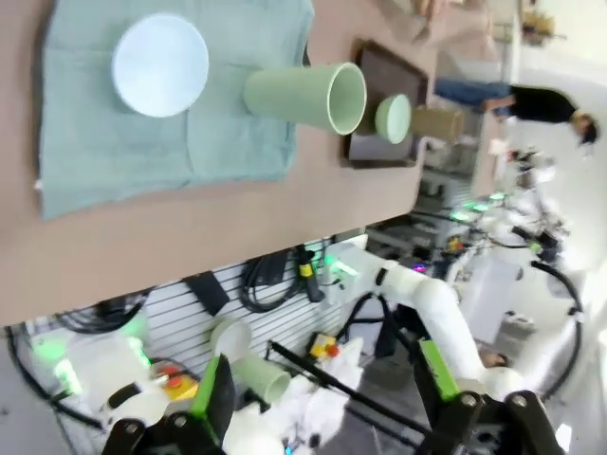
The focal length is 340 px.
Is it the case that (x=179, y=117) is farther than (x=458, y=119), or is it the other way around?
(x=458, y=119)

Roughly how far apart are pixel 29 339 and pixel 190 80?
47.0 cm

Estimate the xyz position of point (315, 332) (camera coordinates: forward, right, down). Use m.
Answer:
(1.175, 0.060, 0.342)

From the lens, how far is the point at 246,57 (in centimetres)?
45.8

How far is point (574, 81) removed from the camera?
8.201ft

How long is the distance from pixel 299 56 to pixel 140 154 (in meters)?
0.301

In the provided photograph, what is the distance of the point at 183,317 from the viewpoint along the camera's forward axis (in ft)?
2.406

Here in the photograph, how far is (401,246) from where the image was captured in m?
2.507

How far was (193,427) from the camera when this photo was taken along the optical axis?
0.278 ft

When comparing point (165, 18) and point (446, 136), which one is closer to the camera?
point (165, 18)

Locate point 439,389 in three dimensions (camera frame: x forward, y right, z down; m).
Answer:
(0.099, 0.047, 0.051)

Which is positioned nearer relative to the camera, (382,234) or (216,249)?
(216,249)

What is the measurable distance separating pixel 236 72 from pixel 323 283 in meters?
0.752

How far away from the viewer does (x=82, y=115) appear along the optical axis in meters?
0.310

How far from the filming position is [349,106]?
44.2 centimetres

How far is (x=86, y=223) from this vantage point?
1.229ft

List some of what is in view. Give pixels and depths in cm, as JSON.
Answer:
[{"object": "blue bowl", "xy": [159, 64], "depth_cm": 35.1}]

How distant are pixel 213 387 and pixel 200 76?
37.9 centimetres
